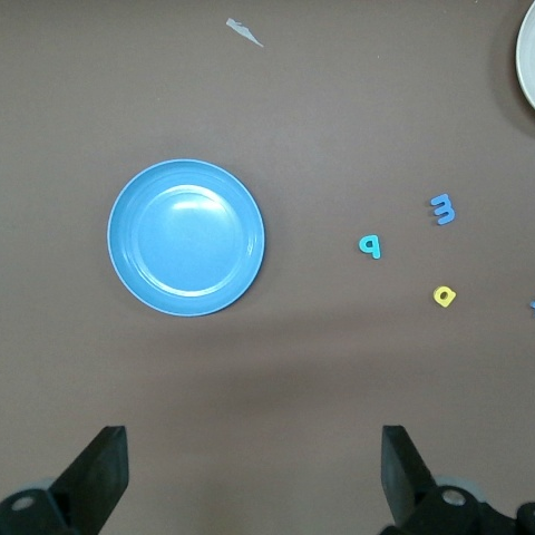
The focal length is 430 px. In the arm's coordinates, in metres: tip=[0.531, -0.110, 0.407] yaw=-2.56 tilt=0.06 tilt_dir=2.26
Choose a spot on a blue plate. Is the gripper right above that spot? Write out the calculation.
Blue plate: pixel (186, 231)
Spot straight below the gripper: (273, 274)
Gap right in the image ≈ -0.110 m
Gap up in the image ≈ 0.059 m
Image right, in the arm's axes = (cos(yaw), sin(yaw)) = (cos(-2.56), sin(-2.56)) = (-0.836, -0.549)
Image up, in the arm's axes = (-sin(yaw), cos(yaw)) = (0.549, -0.836)
Move = gap right × image right + gap up × image up = -0.110 × (-0.836, -0.549) + 0.059 × (0.549, -0.836) = (0.124, 0.011) m
Goal = tip + move = (0.531, -0.110) + (0.124, 0.011) = (0.655, -0.099) m
Length of the move = √(0.124² + 0.011²) = 0.124 m
Lined up (within 0.02 m)? 0.124 ≥ 0.02, so no
